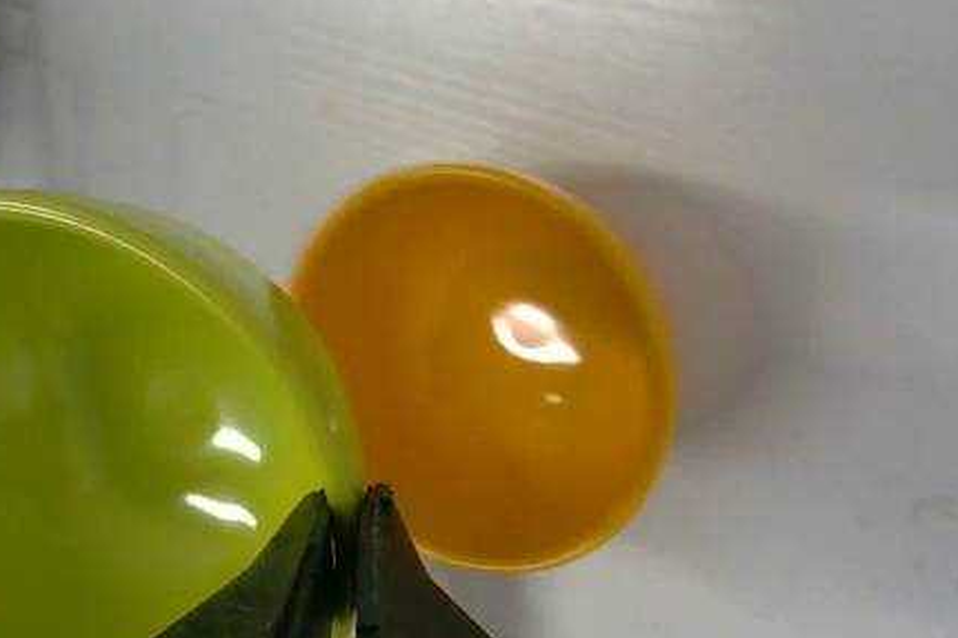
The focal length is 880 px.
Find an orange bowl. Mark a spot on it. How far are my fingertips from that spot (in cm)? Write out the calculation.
Where the fingertips would meet: at (347, 513), depth ≈ 14.9 cm
Orange bowl: at (505, 374), depth ≈ 26.3 cm
Forward = object depth − fingertip depth = 26.3 − 14.9 = 11.4 cm
Right of the fingertips ≈ 4.3 cm
Down from the fingertips ≈ -2.8 cm
Total distance = √(forward² + right² + down²) = √(11.4² + 4.3² + (-2.8)²) = 12.5 cm
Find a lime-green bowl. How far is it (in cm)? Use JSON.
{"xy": [30, 432], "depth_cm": 18.4}
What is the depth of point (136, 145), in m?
0.332
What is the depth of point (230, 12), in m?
0.289
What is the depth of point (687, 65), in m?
0.224
